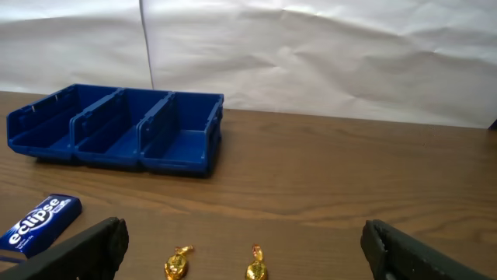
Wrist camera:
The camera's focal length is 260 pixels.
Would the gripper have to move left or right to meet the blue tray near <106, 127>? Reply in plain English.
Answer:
From what I can see, left.
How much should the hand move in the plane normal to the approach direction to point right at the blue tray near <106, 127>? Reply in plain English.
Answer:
It's 243 millimeters to the left and 105 millimeters down.
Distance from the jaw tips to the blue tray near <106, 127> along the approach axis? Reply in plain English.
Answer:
It's 309 millimeters.
